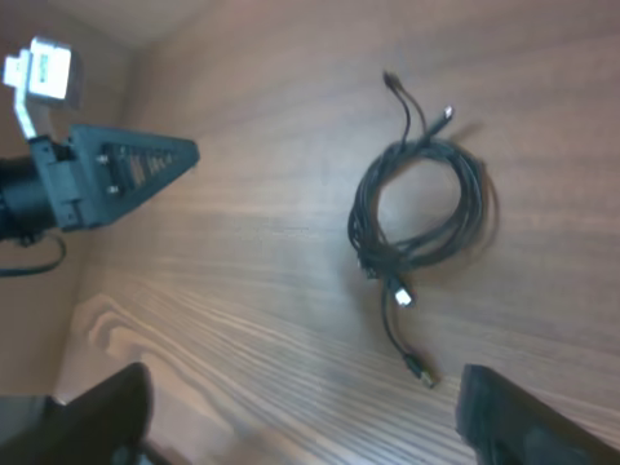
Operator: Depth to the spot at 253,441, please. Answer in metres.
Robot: 0.476 metres
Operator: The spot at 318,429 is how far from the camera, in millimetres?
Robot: 419 millimetres
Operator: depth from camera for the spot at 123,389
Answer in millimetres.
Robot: 80 millimetres
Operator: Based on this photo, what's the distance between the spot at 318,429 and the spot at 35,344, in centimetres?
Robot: 73.3 centimetres
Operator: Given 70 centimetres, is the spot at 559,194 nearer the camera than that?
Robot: Yes
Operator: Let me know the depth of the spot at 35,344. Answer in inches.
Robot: 34.2 inches
